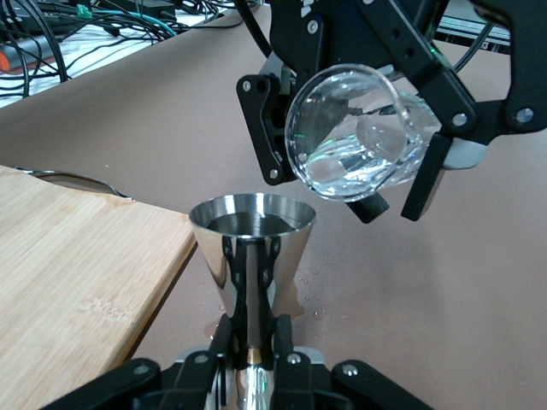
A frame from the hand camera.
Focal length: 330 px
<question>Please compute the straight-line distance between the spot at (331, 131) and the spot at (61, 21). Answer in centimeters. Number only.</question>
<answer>63.6</answer>
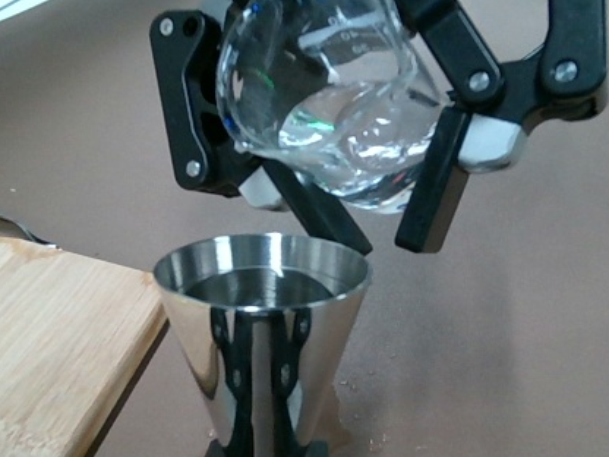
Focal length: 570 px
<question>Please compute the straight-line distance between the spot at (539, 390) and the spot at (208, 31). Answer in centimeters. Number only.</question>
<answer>20.6</answer>
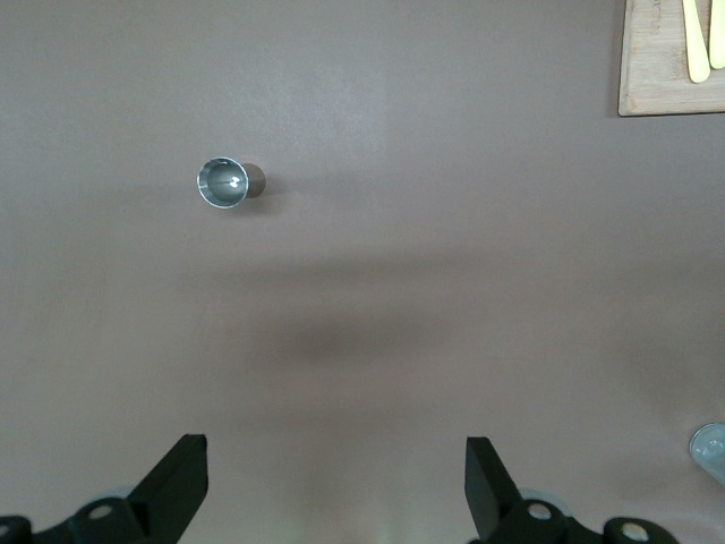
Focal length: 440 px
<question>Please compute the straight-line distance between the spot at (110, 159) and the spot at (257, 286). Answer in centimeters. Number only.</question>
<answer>22.4</answer>
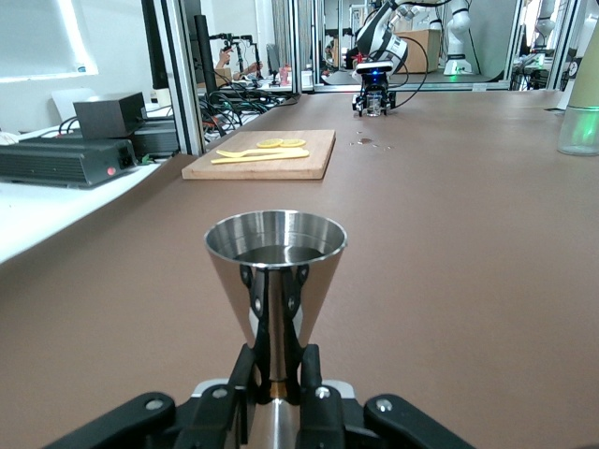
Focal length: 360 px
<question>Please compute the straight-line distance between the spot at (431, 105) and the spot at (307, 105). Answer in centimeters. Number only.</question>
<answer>47.6</answer>
